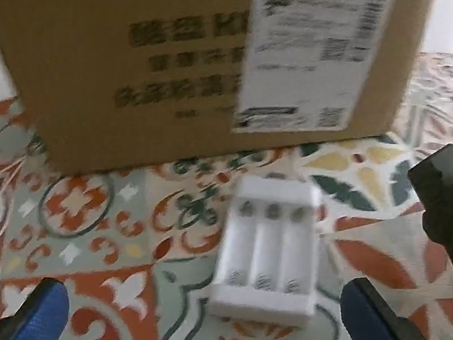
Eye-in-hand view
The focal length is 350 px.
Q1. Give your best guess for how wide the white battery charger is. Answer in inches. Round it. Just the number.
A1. 2

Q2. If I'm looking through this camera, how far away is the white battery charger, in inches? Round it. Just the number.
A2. 7

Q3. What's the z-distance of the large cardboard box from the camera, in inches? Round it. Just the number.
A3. 6

